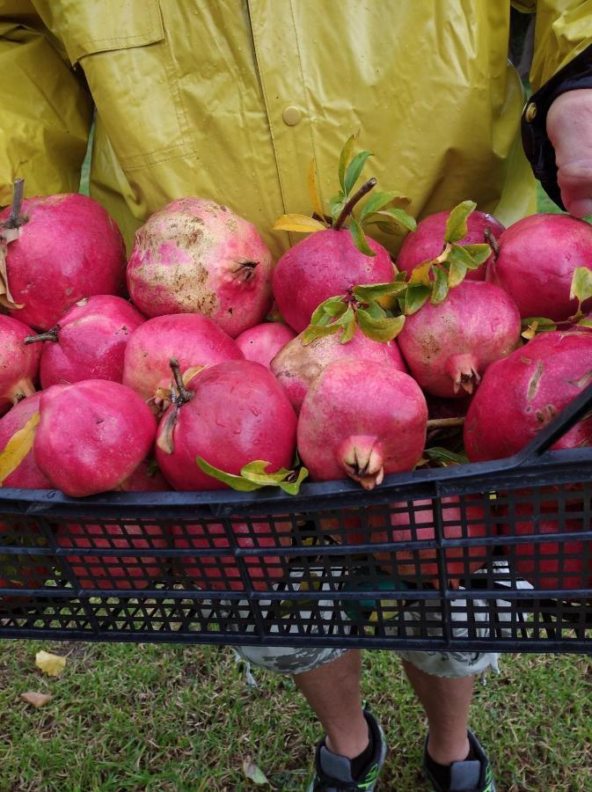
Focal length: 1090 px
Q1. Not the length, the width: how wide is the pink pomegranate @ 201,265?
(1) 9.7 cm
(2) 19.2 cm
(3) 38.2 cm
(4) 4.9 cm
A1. (1)

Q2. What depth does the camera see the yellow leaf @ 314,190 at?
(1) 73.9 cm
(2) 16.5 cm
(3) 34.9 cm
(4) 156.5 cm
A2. (1)

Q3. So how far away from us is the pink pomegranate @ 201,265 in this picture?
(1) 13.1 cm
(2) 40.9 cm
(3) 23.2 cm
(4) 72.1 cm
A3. (4)

